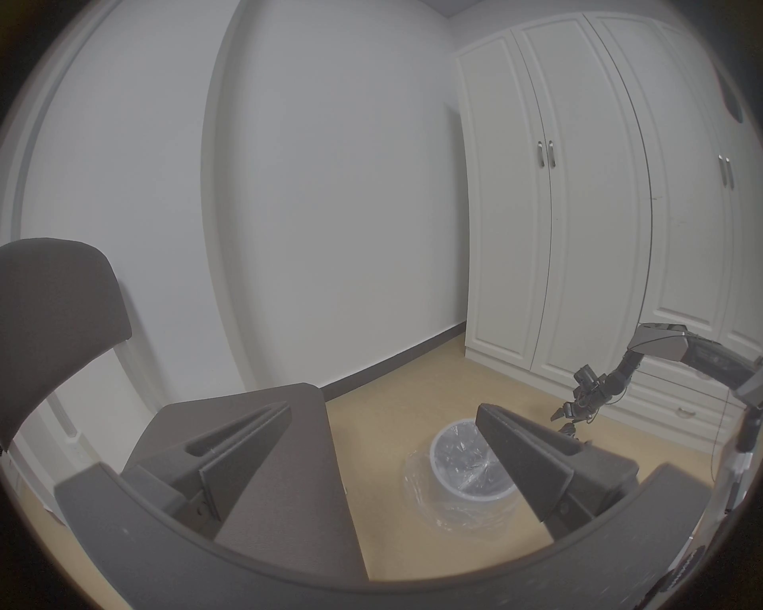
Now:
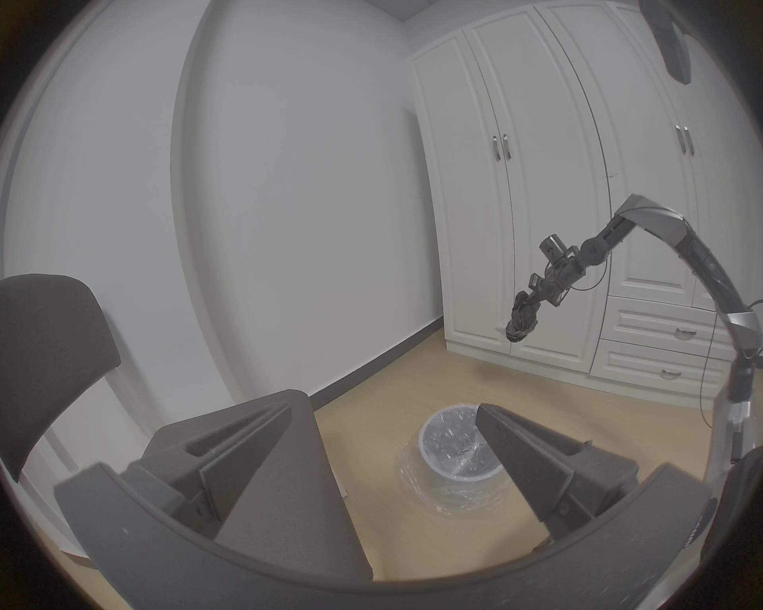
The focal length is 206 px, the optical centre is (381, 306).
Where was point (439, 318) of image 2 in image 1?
[461, 323]
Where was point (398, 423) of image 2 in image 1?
[408, 427]
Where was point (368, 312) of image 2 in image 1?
[390, 309]
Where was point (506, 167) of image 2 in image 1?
[549, 175]
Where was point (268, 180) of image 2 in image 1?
[302, 164]
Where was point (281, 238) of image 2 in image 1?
[311, 224]
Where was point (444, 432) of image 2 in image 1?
[456, 445]
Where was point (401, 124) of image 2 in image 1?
[442, 120]
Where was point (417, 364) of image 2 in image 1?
[433, 368]
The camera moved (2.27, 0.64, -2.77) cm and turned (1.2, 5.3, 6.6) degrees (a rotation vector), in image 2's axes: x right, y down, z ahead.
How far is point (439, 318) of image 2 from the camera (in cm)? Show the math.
In image 1: (461, 323)
Lens distortion: small
With the camera's turn undone = (461, 323) rotated by (-1.2, -5.3, -6.6) degrees = (442, 319)
Shift in x = 442 - 439 = 3 px, too small to triangulate
Depth by eye ~ 150.9 cm
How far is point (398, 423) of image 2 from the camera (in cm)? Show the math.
In image 1: (408, 427)
Lens distortion: too large to triangulate
Depth by eye ~ 77.8 cm
